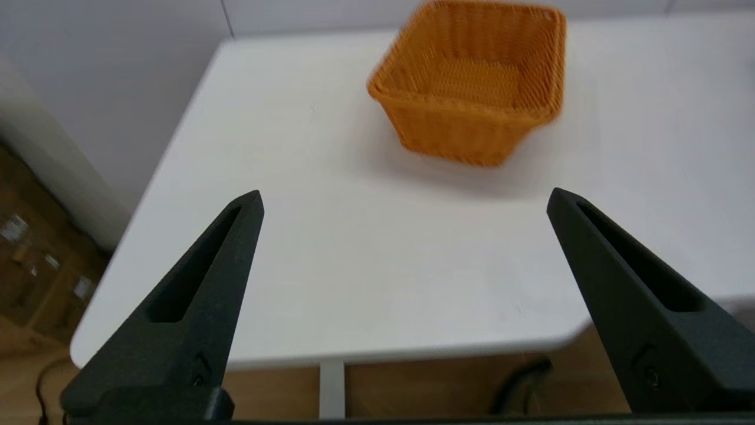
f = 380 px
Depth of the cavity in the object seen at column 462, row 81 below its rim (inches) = 3.5
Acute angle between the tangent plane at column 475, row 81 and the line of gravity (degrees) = 87
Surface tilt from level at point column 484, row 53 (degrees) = 89
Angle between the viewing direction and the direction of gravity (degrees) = 42
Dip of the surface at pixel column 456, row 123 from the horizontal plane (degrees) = 69
